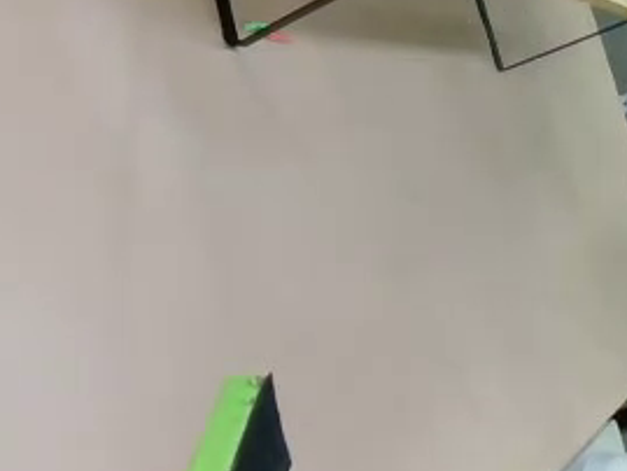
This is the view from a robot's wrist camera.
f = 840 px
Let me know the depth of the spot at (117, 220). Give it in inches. Roughly 17.3 inches.
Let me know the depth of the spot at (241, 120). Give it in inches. Roughly 21.2 inches.
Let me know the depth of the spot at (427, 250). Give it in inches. Roughly 26.5 inches.
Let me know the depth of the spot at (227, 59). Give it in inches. Roughly 21.4 inches.
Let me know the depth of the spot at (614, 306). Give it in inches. Roughly 38.8 inches.
